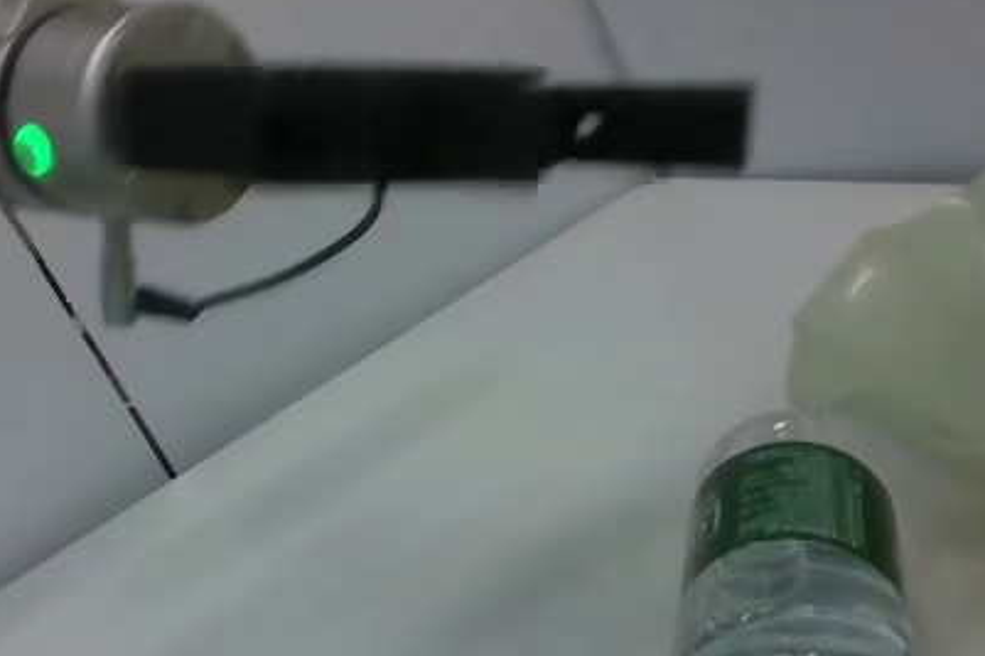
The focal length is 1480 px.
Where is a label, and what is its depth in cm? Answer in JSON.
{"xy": [777, 490], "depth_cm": 40.5}
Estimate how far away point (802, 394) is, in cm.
46.6
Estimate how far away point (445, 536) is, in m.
0.619
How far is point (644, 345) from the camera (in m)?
0.701
